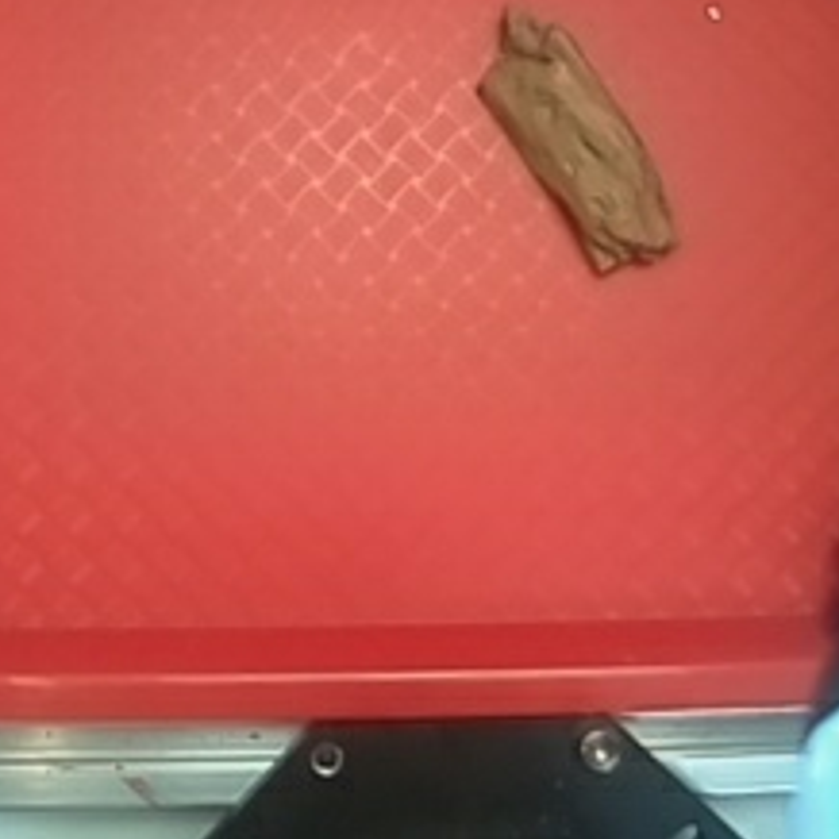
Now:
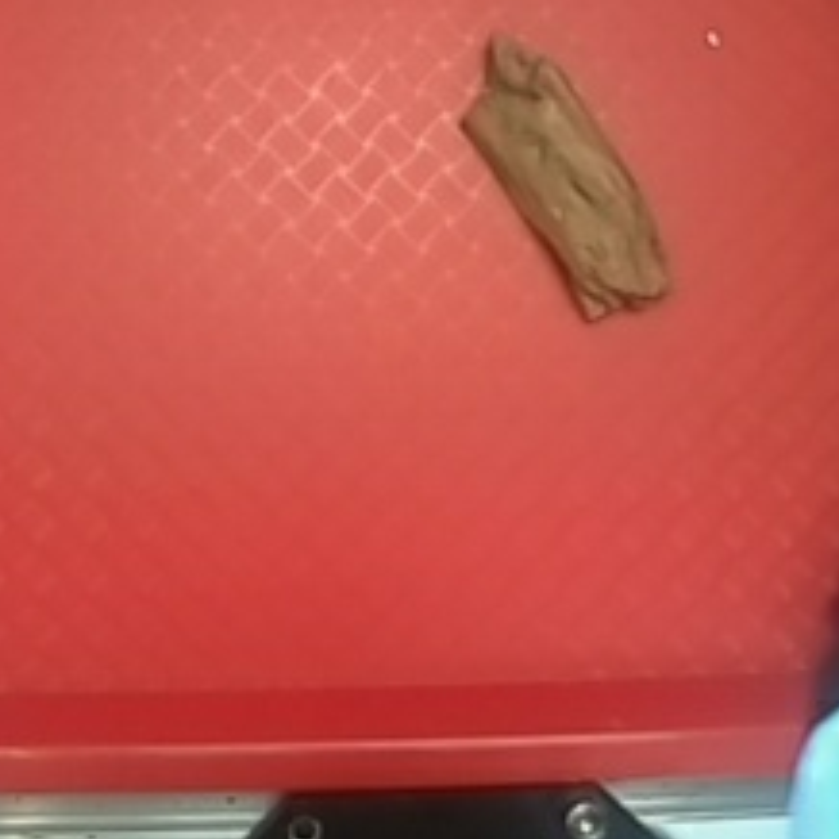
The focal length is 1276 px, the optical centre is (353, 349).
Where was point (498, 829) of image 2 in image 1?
[514, 758]
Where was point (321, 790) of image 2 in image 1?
[343, 719]
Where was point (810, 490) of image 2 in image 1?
[813, 438]
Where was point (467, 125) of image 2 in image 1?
[483, 90]
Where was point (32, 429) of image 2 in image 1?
[70, 374]
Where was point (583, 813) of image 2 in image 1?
[597, 742]
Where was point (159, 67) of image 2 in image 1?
[194, 37]
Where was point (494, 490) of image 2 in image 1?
[509, 436]
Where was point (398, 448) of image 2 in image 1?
[417, 394]
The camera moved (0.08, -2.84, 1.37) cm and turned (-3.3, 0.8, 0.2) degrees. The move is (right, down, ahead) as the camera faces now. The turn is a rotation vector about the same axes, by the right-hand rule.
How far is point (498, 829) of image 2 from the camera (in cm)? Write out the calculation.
Match in image 1: (514, 758)
Lens distortion: small
Corrected for the turn = (514, 758) rotated by (3.3, -0.8, -0.2) degrees = (495, 677)
Disparity in y = 677 - 829 = -152 px
Pixels from centre = 677 - 349 = 328 px
Depth = (focal length * move down - pixels from centre * move ahead) / disparity = (1276 * (-2.84) - 328 * 1.37) / (-152) = (-3623.84 - 449.36) / (-152) = -4073.2 / (-152) = 26.8 cm
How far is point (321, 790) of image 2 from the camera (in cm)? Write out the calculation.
Match in image 1: (343, 719)
Lens distortion: small
Corrected for the turn = (343, 719) rotated by (3.3, -0.8, -0.2) degrees = (327, 641)
Disparity in y = 641 - 790 = -149 px
Pixels from centre = 641 - 349 = 292 px
Depth = (focal length * move down - pixels from centre * move ahead) / disparity = (1276 * (-2.84) - 292 * 1.37) / (-149) = (-3623.84 - 400.04) / (-149) = -4023.88 / (-149) = 27.0 cm
